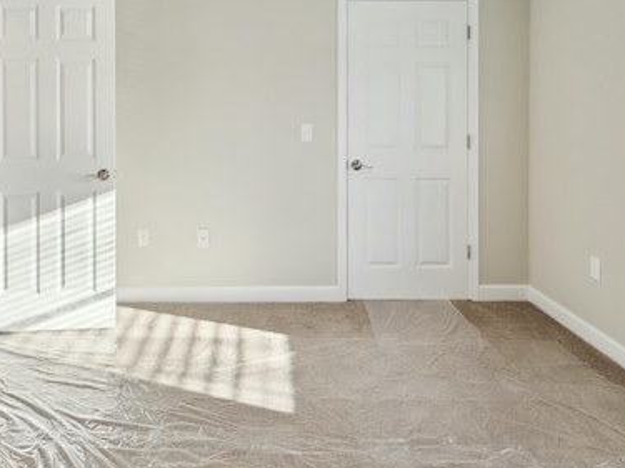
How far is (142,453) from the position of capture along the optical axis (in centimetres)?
266

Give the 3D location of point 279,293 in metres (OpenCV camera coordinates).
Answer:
(-0.24, 0.41, 4.91)

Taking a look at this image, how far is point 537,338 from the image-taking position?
13.8 ft

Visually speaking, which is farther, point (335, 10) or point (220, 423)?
point (335, 10)

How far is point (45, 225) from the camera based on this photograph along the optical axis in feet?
13.5

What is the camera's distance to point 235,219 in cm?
483

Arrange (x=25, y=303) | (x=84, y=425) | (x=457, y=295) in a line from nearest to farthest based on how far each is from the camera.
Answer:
(x=84, y=425) → (x=25, y=303) → (x=457, y=295)

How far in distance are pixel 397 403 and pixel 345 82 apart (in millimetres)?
2361

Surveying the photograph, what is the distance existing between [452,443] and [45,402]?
173cm

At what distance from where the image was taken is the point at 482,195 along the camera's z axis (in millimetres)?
4947

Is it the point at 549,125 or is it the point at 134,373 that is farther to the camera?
the point at 549,125

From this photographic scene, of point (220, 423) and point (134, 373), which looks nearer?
point (220, 423)

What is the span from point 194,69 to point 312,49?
811mm

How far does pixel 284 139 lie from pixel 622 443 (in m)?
2.76

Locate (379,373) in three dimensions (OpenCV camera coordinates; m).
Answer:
(0.32, 0.69, 3.61)

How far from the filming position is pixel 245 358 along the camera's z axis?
3765 millimetres

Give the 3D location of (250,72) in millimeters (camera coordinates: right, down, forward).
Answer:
(-419, -1094, 4716)

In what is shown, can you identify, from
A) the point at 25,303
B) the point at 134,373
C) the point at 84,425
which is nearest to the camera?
the point at 84,425

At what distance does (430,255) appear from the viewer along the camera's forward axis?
16.4ft

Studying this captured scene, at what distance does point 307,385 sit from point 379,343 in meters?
0.77

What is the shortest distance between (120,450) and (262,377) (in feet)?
3.17

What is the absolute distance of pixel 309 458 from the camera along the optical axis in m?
2.67

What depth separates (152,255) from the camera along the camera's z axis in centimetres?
480
